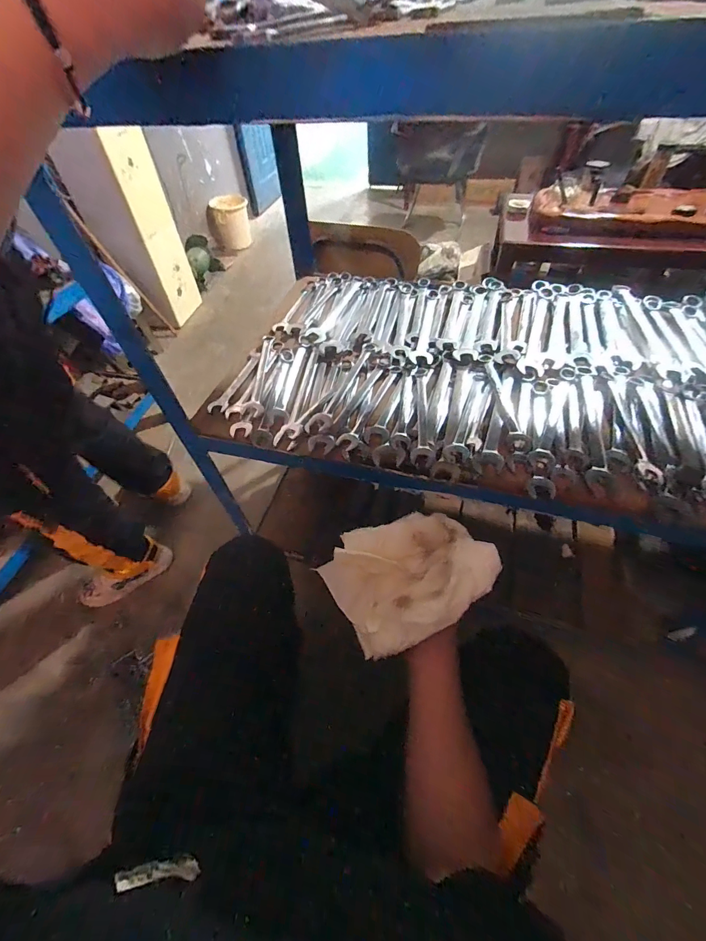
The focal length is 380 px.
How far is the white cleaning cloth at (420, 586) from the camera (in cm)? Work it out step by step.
Opposite edges: (350, 623), (493, 544)
Real size across the line of sight ≈ 22.6 cm
Size in the image = √((493 − 350)² + (623 − 544)²) = 163 px
Depth = focal length × real size ÷ size in the image = 380 × 22.6 ÷ 163 = 52.7 cm
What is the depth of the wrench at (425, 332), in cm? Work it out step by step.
Opposite edges: (429, 289), (421, 366)
Real size across the line of sight ≈ 16.9 cm
Size in the image = √((429 − 421)² + (366 − 289)²) = 77 px
Depth = focal length × real size ÷ size in the image = 380 × 16.9 ÷ 77 = 83.4 cm
